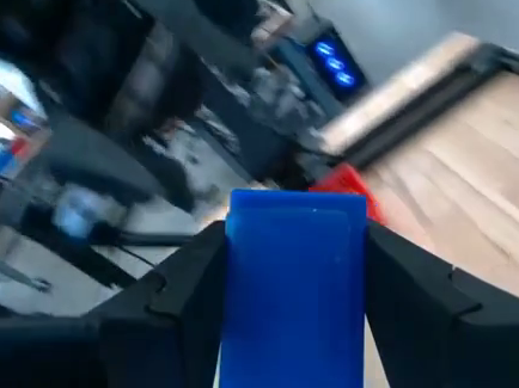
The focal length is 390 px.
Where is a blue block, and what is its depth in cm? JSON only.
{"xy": [293, 318], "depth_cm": 9.1}
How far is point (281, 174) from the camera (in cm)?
64.5
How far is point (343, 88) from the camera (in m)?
2.539
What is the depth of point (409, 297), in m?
0.073
